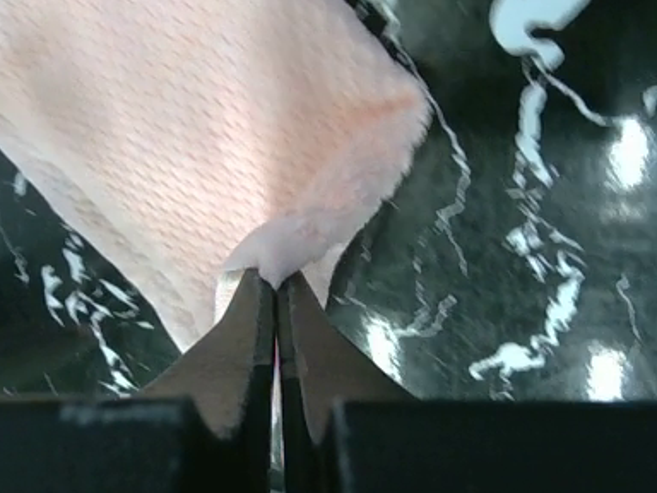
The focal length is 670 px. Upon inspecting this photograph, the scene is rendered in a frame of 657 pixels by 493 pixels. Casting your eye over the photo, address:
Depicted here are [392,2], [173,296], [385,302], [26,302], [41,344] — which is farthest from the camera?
[26,302]

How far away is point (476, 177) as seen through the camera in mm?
175

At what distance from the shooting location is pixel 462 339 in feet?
0.68

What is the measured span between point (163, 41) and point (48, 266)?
12.3 centimetres

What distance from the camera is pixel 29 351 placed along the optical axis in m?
0.18

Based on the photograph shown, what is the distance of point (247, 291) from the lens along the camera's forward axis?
0.410 ft

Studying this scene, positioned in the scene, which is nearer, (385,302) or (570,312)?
(570,312)

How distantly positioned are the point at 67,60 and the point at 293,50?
0.241ft

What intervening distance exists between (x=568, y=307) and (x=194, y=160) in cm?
11.3

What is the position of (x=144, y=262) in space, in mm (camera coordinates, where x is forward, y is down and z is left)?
(229, 5, 63)

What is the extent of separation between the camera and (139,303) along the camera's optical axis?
25.1 centimetres

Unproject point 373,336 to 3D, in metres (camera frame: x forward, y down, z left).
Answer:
(0.218, 0.028, -0.014)

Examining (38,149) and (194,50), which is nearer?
(194,50)

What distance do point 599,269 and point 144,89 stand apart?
5.26 inches

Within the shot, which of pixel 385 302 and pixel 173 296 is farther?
pixel 173 296

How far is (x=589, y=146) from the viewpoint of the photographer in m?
0.16

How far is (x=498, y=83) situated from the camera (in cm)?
16.0

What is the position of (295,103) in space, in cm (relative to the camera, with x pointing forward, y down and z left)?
(17.4, -3.8, 0.9)

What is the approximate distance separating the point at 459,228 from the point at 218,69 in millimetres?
78

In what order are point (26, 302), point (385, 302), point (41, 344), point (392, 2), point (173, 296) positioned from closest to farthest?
1. point (392, 2)
2. point (41, 344)
3. point (385, 302)
4. point (173, 296)
5. point (26, 302)

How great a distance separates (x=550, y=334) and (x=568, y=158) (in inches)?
2.15

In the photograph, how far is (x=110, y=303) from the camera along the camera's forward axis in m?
0.26

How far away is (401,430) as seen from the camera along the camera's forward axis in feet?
0.11
